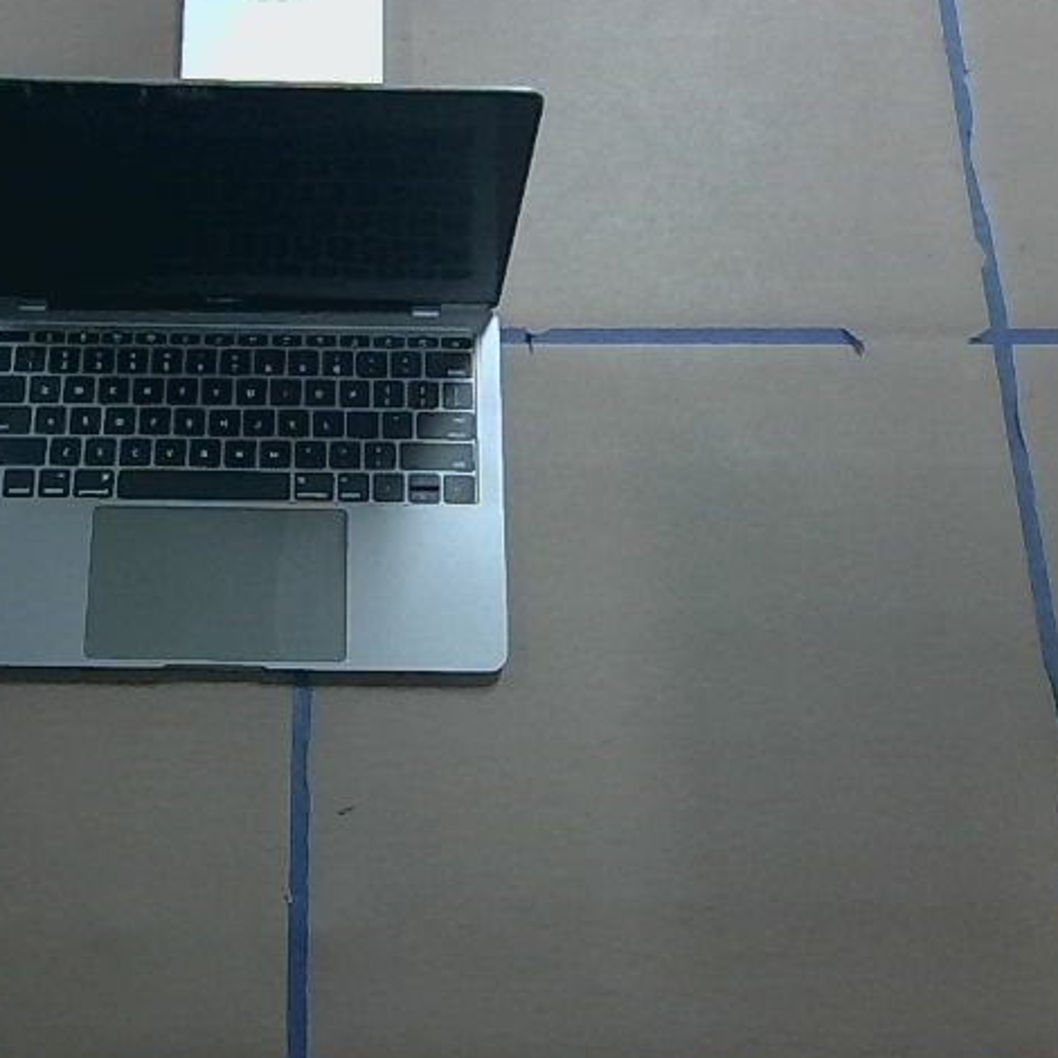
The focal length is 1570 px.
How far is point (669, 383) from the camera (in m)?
0.89
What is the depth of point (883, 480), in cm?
87.1
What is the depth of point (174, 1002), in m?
0.77
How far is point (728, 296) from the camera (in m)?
0.91
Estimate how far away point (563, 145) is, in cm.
94.6
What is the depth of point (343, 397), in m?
0.87
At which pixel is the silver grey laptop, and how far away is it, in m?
(226, 381), 0.877 m
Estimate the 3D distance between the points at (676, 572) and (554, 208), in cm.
23.3
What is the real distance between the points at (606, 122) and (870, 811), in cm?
42.9
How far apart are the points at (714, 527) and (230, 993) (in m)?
0.35
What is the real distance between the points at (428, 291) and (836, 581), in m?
0.28
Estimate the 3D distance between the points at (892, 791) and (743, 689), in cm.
8.9
